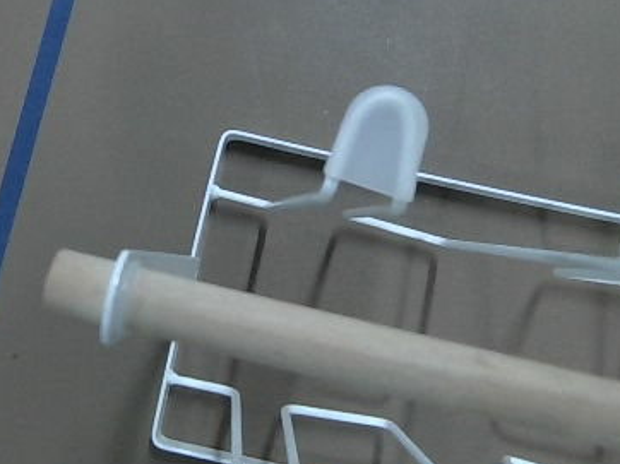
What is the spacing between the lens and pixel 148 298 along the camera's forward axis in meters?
0.159

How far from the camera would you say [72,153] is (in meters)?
0.335

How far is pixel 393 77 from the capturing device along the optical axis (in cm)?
34.2

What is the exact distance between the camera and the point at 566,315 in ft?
1.109

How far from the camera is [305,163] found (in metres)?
0.336

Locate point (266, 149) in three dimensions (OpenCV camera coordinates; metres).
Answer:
(-0.019, -0.035, 0.336)

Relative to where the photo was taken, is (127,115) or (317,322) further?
(127,115)

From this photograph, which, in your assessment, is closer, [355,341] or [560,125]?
[355,341]

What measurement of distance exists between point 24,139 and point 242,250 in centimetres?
10.7

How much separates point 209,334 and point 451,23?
23.1cm

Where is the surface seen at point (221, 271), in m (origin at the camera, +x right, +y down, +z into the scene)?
(-0.037, 0.017, 0.333)

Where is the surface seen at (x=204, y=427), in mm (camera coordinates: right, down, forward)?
(-43, 80, 328)

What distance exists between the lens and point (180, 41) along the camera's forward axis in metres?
0.340

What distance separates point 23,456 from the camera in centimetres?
32.6

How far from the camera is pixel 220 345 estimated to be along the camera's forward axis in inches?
6.34

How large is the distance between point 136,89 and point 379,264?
0.129 m

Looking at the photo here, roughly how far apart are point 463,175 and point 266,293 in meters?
0.097

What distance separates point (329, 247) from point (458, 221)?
55 millimetres

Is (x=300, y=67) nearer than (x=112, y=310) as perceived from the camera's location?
No

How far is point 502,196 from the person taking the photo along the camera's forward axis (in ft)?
1.108

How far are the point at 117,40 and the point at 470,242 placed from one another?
6.88 inches
